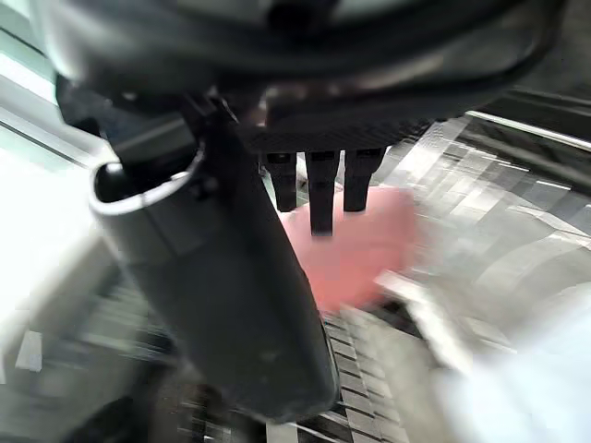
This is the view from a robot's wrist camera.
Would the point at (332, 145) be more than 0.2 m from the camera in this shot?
No
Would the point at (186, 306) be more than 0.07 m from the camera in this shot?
No
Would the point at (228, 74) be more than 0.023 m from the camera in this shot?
Yes
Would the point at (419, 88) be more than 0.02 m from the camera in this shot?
Yes
